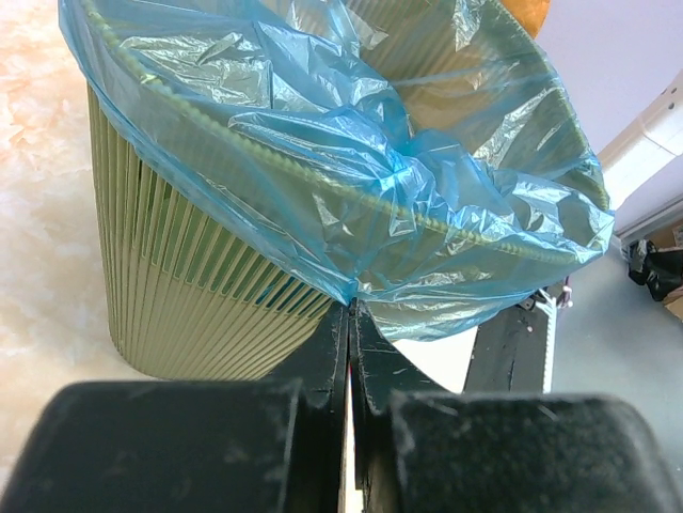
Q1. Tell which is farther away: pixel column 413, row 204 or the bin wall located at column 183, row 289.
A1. I think the bin wall located at column 183, row 289.

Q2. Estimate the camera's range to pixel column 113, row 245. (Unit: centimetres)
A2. 21.4 centimetres from the camera.

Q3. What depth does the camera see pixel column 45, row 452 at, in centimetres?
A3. Looks like 3.1 centimetres.

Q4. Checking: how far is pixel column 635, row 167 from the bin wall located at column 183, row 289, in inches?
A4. Approximately 21.1 inches.

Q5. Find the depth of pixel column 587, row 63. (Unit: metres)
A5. Somewhere near 0.707 metres.

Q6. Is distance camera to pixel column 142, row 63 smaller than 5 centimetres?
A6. no

